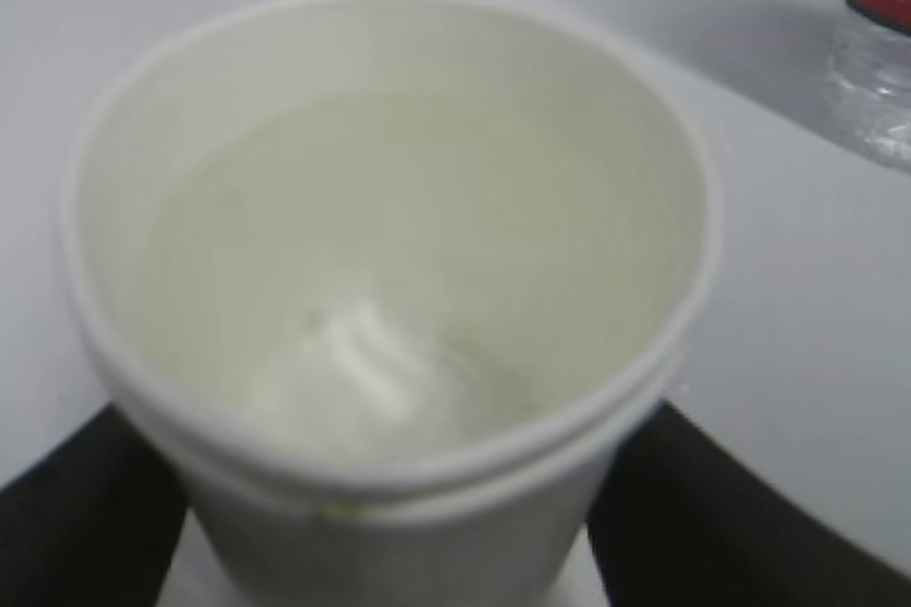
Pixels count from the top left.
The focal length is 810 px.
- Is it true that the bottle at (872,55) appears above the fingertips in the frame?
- Yes.
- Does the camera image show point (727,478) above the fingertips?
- No.
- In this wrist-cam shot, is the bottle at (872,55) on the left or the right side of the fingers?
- Should be right.
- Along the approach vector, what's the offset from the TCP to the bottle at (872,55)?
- 9.6 centimetres from the fingertips.
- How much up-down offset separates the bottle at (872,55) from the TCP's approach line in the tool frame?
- Moving 3.3 centimetres up aligns it.
